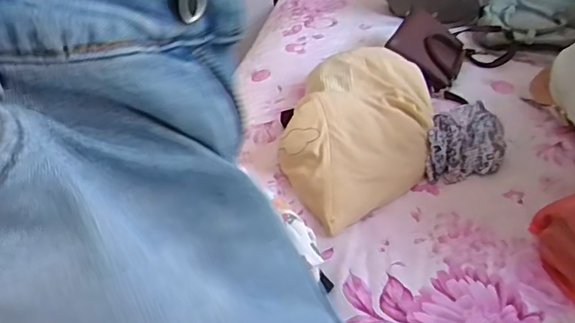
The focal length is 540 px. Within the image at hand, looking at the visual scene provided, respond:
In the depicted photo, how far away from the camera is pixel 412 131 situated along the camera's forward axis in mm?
993

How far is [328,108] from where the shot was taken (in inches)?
39.53

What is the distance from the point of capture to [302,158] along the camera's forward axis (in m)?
1.002

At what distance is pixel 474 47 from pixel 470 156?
50.4 centimetres

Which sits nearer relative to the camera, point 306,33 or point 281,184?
point 281,184

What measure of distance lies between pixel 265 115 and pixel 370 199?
375 millimetres

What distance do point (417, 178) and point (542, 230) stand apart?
0.232 meters

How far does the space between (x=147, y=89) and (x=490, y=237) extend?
0.754 metres

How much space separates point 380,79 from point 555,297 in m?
0.551

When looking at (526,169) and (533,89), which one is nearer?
(526,169)

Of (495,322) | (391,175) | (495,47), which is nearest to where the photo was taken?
(495,322)

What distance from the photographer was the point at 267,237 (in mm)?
255

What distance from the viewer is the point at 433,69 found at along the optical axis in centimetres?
123.3

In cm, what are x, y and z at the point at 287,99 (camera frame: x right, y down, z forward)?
(0.1, -14.7, 129.4)

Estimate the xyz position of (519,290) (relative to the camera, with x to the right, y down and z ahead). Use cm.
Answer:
(32.7, 18.1, 76.6)

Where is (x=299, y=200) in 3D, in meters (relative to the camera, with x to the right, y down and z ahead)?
(0.022, 0.071, 0.980)

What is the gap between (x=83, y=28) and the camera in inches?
7.33

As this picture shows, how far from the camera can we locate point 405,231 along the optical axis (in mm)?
889

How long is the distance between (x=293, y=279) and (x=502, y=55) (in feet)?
3.899

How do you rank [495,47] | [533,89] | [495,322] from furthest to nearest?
[495,47] → [533,89] → [495,322]

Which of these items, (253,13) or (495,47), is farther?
(253,13)

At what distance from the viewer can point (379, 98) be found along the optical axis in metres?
1.065

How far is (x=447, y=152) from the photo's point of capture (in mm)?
991
